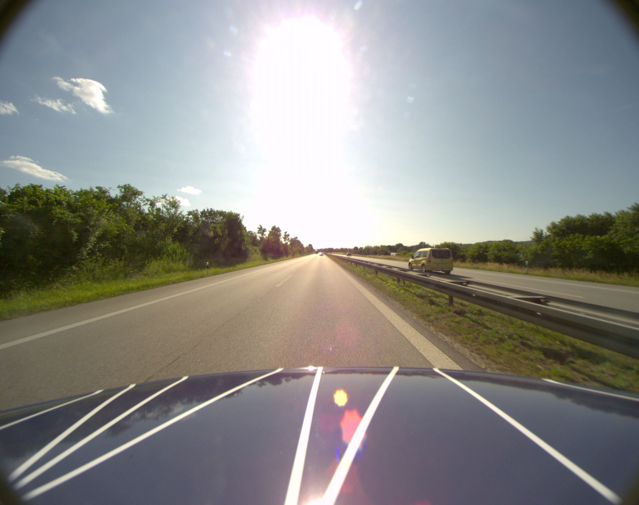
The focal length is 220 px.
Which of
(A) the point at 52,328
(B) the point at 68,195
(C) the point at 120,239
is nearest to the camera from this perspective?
(A) the point at 52,328

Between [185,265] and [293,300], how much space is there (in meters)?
16.8

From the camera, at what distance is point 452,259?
40.3 feet

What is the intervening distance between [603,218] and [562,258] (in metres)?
78.1

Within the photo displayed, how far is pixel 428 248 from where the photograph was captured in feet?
172

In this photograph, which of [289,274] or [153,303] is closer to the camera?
[153,303]

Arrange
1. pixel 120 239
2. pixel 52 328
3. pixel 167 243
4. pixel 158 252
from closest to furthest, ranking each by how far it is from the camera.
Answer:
pixel 52 328
pixel 120 239
pixel 158 252
pixel 167 243

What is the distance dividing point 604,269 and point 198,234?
1687 inches

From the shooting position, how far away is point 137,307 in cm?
755

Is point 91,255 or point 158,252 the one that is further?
point 158,252

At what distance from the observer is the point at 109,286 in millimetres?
11866

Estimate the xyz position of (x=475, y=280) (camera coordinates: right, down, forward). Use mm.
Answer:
(8679, 1416, 12574)

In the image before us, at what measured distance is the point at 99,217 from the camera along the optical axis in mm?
12396

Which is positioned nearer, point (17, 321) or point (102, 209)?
point (17, 321)

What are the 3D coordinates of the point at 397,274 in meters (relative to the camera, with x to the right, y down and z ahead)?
(3.32, 0.82, 9.74)

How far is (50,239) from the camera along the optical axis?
10.7 metres

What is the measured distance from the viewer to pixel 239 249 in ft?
111

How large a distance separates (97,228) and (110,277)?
9.20 ft

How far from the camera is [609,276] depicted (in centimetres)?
1821

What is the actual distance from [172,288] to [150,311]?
5.44 meters

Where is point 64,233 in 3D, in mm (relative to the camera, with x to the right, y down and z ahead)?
(-11837, -1014, 10381)

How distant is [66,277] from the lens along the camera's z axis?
35.0 ft

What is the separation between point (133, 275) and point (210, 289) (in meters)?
7.43
